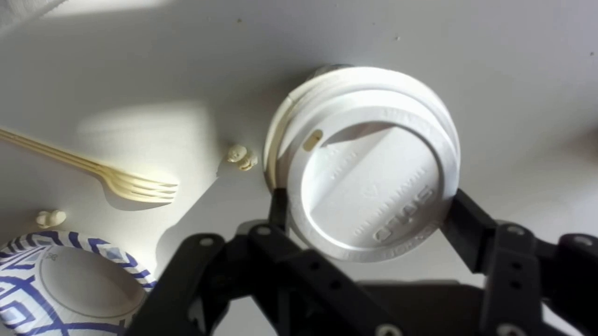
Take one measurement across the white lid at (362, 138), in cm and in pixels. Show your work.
True span ~ 8.9 cm
Endpoints: (352, 261), (369, 67)
Span in the image = sqrt((369 - 352)**2 + (261 - 67)**2) = 195 px
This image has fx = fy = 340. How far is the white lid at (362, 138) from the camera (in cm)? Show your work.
Depth = focal length * true span / span in the image = 340 * 8.9 / 195 = 15.5 cm
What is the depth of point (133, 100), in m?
0.263
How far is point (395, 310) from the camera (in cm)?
8.6
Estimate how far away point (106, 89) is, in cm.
25.9
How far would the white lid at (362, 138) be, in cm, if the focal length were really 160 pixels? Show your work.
Depth = focal length * true span / span in the image = 160 * 8.9 / 195 = 7.3 cm
